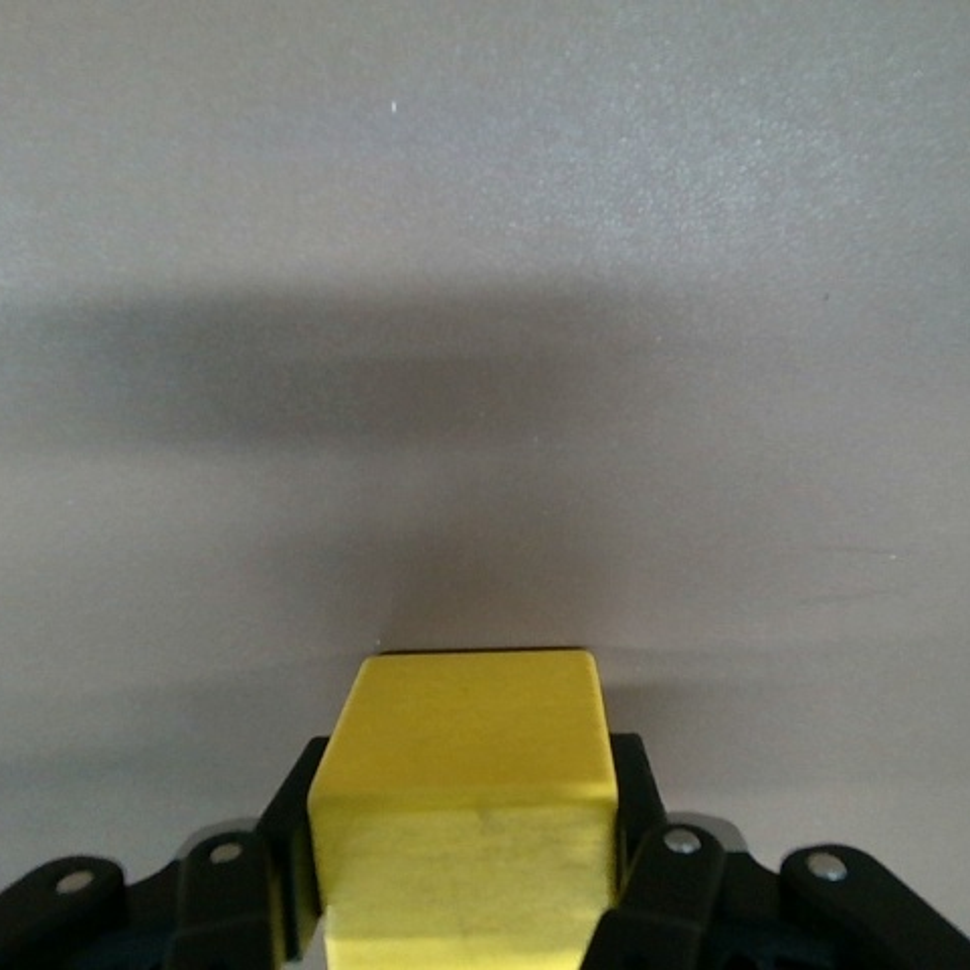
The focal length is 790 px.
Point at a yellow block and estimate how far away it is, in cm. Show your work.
Pixel: (463, 807)
Endpoints: (308, 810), (617, 810)
Span in the image = 617 - 308 = 309 px
Actual span ≈ 4.7 cm
Distance from the camera = focal length × actual span / span in the image = 790 × 4.7 / 309 = 12.0 cm
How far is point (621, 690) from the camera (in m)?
0.17
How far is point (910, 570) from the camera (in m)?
0.16
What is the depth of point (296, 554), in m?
0.16
